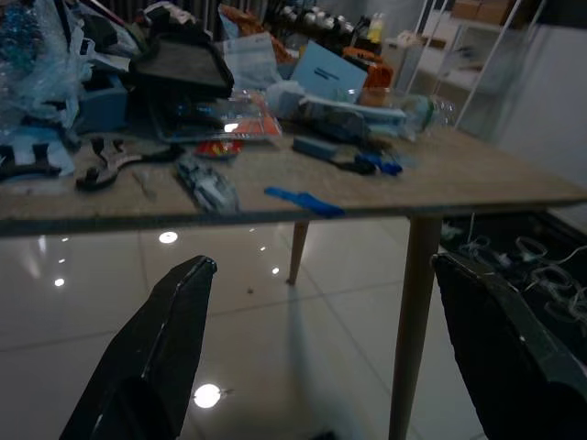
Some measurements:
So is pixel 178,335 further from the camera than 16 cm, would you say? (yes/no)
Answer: No.
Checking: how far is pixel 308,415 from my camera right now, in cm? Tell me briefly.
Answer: 87.0 cm or so.
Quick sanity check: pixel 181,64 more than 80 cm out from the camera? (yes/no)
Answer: No.
